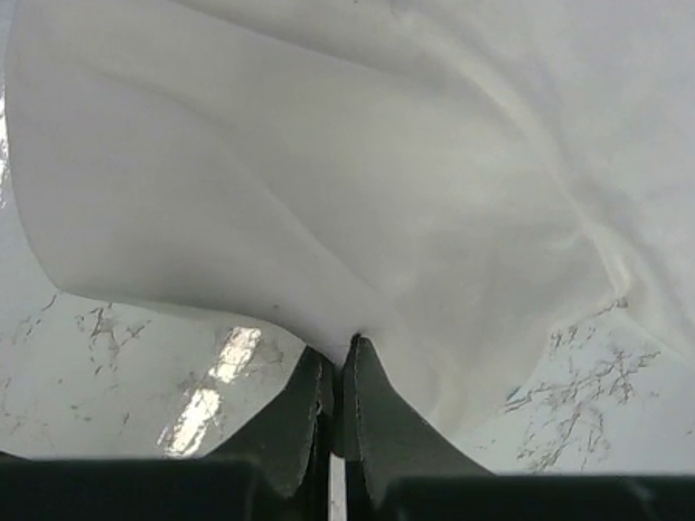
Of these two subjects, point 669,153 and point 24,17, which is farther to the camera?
point 669,153

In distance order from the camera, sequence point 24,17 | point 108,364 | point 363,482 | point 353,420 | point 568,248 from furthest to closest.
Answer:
1. point 568,248
2. point 108,364
3. point 24,17
4. point 353,420
5. point 363,482

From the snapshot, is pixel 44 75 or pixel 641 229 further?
pixel 641 229

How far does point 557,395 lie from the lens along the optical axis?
0.273 m

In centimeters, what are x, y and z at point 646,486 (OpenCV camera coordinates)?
(1.6, 1.2, 3.3)

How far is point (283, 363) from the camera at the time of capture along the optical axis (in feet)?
0.746

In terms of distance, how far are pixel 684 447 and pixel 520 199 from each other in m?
0.177

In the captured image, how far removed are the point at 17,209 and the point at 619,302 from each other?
238 mm

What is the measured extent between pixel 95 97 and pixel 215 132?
0.120 feet

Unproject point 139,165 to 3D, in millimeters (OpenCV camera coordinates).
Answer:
(-65, -29, 189)

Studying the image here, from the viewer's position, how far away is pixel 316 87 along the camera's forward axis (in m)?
0.202

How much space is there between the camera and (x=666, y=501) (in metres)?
0.032

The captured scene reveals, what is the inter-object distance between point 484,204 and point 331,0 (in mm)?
90

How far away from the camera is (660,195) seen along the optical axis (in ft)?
0.846

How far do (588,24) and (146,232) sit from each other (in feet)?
0.574

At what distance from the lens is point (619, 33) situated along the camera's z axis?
0.231 m

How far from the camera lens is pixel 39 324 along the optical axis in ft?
0.649

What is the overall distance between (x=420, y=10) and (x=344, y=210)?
0.237ft

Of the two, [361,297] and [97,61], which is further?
[361,297]

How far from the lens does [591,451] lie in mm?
289

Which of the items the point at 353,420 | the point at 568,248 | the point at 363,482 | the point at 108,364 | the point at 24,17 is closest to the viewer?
the point at 363,482

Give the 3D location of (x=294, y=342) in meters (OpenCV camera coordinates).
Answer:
(-0.020, 0.031, 0.227)

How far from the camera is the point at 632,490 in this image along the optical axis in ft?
0.107
